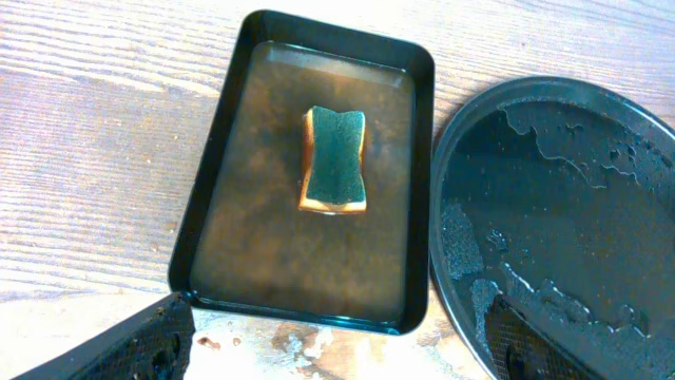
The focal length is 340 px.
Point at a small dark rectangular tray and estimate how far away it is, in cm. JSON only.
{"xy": [303, 33], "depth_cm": 33.3}
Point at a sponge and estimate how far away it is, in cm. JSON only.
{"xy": [333, 189], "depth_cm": 28.0}
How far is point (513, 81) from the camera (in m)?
0.37
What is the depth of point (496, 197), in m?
0.33
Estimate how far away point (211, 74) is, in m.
0.33
